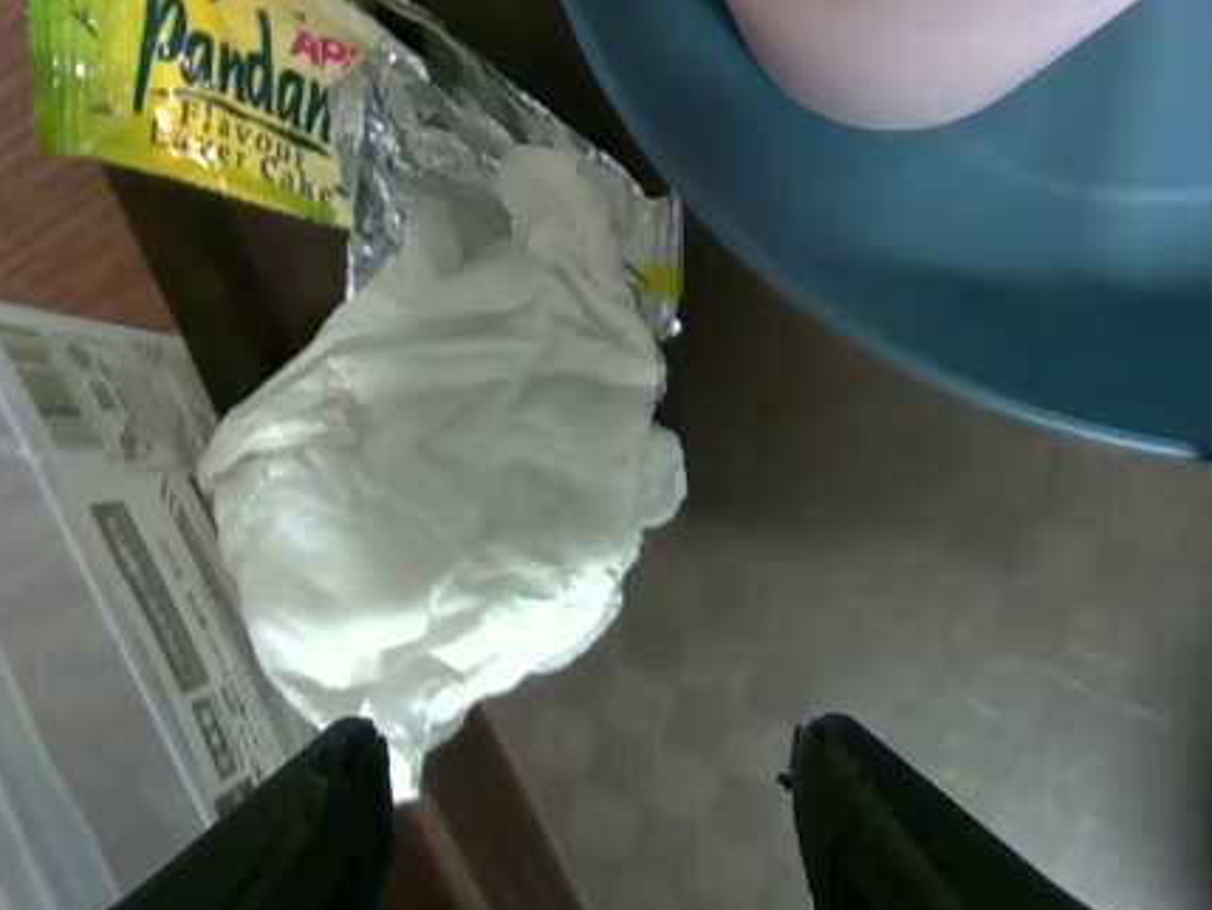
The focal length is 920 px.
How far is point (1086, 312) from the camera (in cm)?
14.3
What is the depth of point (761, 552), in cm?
17.1
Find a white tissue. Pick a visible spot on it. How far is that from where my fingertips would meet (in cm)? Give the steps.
Where the fingertips would meet: at (574, 765), depth ≈ 9.5 cm
White tissue: at (442, 476), depth ≈ 15.1 cm
Forward = object depth - fingertip depth = 15.1 - 9.5 = 5.6 cm
Right of the fingertips ≈ -2.2 cm
Down from the fingertips ≈ -2.8 cm
Total distance = sqrt(forward^2 + right^2 + down^2) = sqrt(5.6^2 + (-2.2)^2 + (-2.8)^2) = 6.6 cm
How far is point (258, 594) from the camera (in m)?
0.145
